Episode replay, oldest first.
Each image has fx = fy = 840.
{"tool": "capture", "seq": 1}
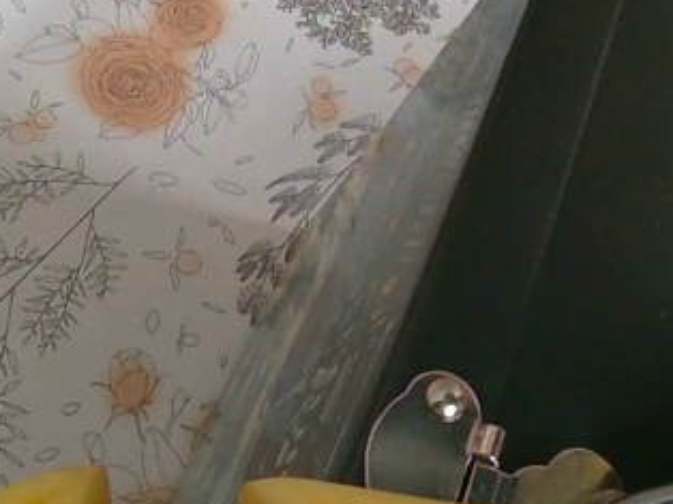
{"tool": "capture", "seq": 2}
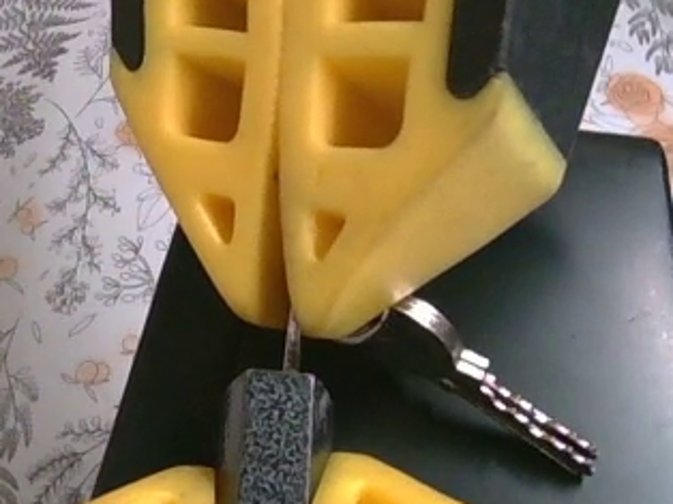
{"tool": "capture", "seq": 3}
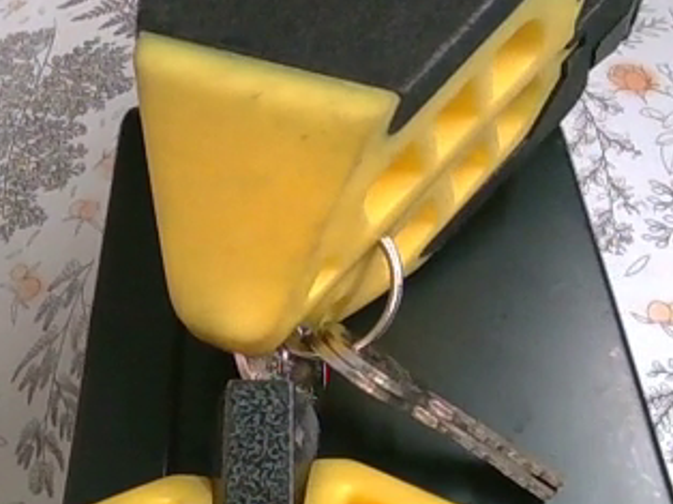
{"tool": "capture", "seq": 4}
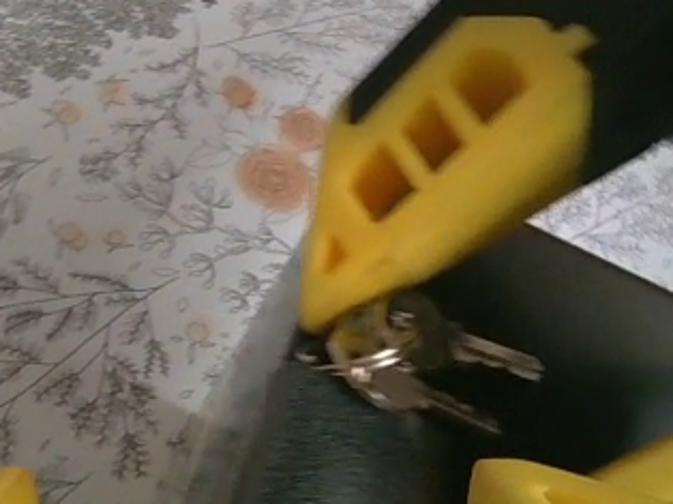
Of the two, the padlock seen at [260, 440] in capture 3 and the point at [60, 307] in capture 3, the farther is the point at [60, 307] in capture 3.
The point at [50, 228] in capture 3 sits 38.4cm from the camera.
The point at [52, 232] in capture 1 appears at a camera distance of 28.3cm.
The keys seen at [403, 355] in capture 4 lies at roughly 14.3cm from the camera.
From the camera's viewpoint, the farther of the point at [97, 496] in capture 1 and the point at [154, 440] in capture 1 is the point at [154, 440] in capture 1.
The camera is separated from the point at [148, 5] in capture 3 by 10.1cm.
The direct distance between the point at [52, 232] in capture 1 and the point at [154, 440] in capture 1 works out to 8.0cm.
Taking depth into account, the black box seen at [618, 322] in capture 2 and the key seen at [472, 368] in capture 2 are 3.2cm apart.
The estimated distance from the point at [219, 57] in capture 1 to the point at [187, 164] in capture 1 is 5.3cm.
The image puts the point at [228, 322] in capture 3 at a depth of 10.6cm.
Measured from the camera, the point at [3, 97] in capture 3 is 44.0cm away.
